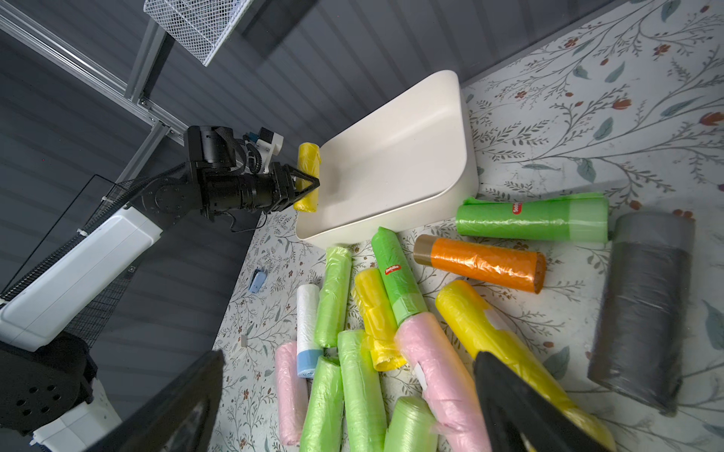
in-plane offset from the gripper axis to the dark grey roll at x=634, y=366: 216 mm to the right and 91 mm down.
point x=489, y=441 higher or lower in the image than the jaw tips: Lower.
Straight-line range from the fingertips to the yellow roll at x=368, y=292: 287 mm.
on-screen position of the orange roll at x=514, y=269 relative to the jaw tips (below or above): Above.
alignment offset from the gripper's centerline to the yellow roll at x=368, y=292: 23 mm to the right and 169 mm down.
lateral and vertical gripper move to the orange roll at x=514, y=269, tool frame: 174 mm to the right and 76 mm down.
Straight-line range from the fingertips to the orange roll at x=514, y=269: 249 mm.
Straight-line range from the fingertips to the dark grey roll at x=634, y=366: 243 mm.
